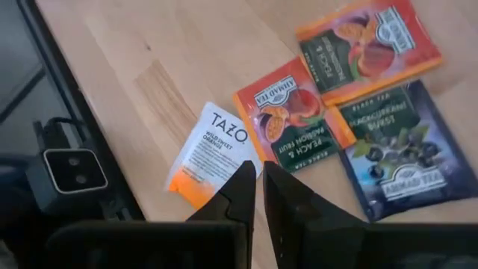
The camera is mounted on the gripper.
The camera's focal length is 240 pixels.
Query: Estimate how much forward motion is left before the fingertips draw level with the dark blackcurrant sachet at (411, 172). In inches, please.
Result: Approx. 1.4 in
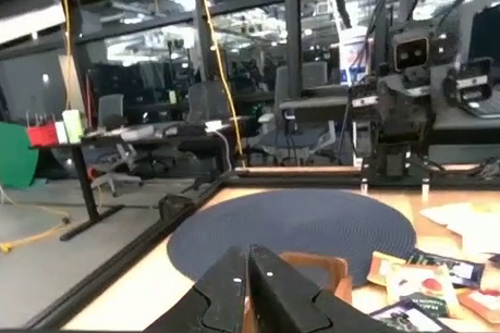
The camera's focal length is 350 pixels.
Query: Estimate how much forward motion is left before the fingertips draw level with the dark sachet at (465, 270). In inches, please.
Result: Approx. 10.1 in
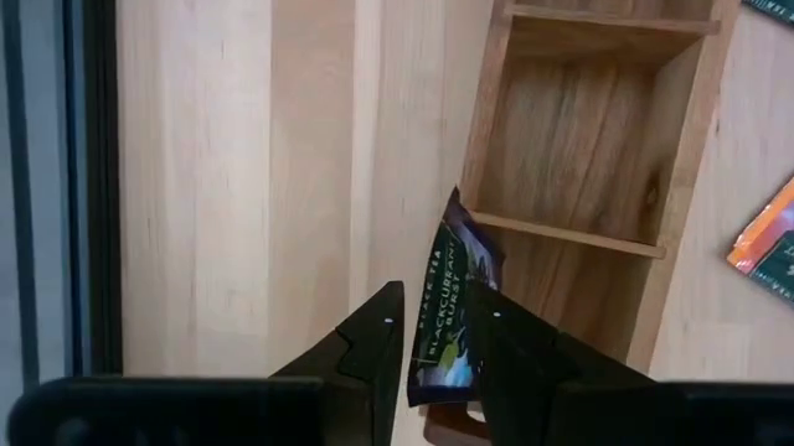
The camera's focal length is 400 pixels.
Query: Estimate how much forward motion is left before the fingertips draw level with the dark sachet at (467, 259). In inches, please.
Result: Approx. 1.4 in
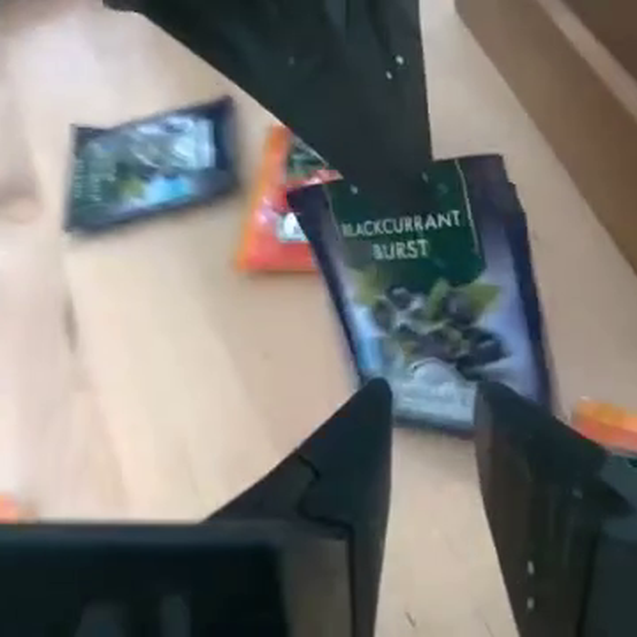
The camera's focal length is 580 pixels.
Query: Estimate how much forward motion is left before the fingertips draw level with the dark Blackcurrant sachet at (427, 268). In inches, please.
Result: Approx. 1.5 in
